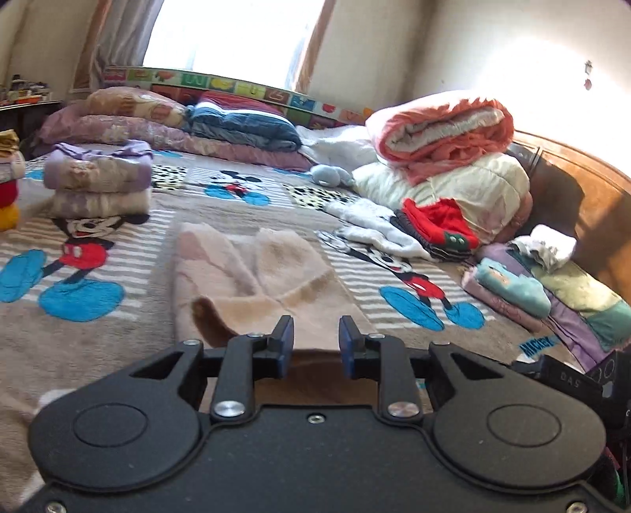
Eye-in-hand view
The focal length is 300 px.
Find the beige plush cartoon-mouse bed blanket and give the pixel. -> (118, 347)
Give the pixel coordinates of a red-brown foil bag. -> red-brown foil bag not visible
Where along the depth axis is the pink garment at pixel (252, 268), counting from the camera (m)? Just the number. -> 0.42
